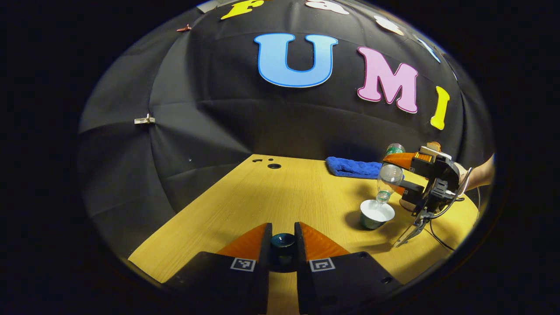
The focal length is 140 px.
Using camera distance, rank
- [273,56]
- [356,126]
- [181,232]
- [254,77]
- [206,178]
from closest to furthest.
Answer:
1. [181,232]
2. [273,56]
3. [254,77]
4. [356,126]
5. [206,178]

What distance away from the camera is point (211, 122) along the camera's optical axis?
1.975 feet

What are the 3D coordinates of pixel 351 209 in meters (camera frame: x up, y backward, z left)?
(-0.141, -0.310, -0.172)

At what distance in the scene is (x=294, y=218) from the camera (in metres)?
0.280

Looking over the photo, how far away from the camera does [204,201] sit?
0.298m

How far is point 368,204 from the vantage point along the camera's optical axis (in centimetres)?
26.2

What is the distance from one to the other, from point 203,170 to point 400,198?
85.2 cm

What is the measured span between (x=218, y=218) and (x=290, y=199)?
0.626ft

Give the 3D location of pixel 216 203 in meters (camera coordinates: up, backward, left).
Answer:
(-0.115, -0.299, 0.160)

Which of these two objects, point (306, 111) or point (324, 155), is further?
point (324, 155)

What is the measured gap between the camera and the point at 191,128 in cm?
55.4

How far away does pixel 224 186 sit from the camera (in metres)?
0.391

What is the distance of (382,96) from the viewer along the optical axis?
0.442m

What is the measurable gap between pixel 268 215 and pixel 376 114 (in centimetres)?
61.6

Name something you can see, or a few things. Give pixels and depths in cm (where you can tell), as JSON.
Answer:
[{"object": "small dark round teacup lid", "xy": [282, 241]}, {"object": "blue folded towel", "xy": [353, 167], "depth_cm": 56.8}]

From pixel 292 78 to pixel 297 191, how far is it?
46.7 cm

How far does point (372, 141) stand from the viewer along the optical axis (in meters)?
0.576

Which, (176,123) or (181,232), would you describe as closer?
(181,232)
